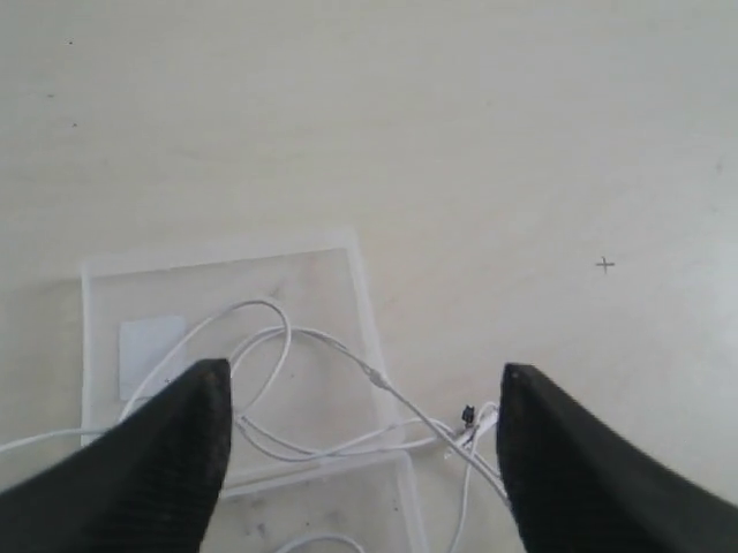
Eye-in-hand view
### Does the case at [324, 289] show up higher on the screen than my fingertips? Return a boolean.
True.

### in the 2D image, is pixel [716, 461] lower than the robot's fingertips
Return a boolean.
True.

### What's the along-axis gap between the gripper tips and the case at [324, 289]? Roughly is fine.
5 inches.

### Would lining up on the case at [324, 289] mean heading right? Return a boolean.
False

